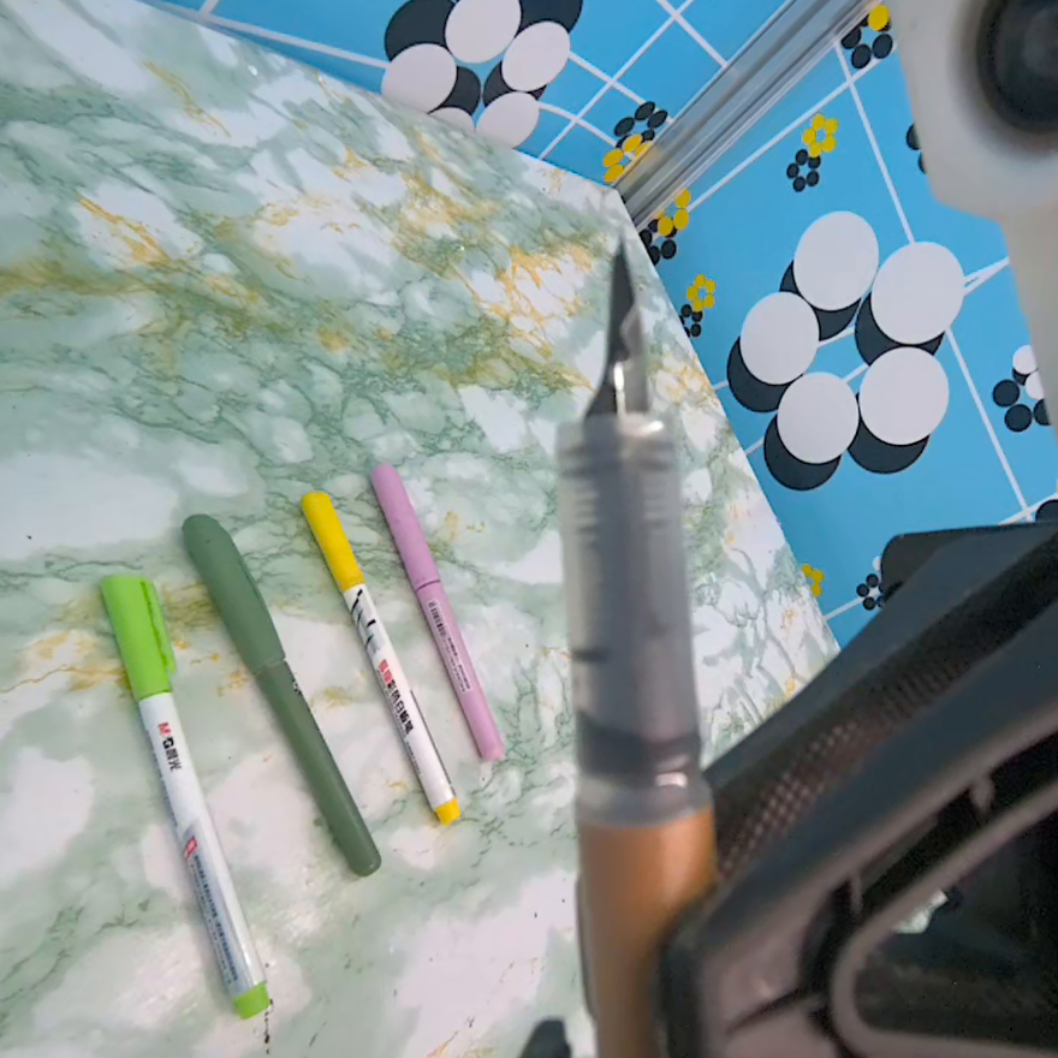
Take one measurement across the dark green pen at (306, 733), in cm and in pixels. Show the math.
True size ~ 13.9 cm
Endpoints: (194, 515), (376, 869)
Size in the image = sqrt((376 - 194)**2 + (869 - 515)**2) = 398 px
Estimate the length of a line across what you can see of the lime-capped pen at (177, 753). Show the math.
True size ~ 13.9 cm
Endpoints: (124, 575), (255, 1013)
Size in the image = sqrt((255 - 124)**2 + (1013 - 575)**2) = 457 px
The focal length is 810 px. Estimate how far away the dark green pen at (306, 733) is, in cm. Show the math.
Distance from the camera = focal length * true size / size in the image = 810 * 13.9 / 398 = 28.3 cm
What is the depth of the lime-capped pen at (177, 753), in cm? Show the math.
Distance from the camera = focal length * true size / size in the image = 810 * 13.9 / 457 = 24.6 cm
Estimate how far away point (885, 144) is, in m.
0.693
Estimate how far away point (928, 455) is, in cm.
70.9
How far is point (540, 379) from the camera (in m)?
0.522
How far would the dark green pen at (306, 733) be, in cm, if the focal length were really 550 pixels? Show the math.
Distance from the camera = focal length * true size / size in the image = 550 * 13.9 / 398 = 19.2 cm
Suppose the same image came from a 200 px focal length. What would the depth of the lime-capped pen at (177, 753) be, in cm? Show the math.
Distance from the camera = focal length * true size / size in the image = 200 * 13.9 / 457 = 6.1 cm
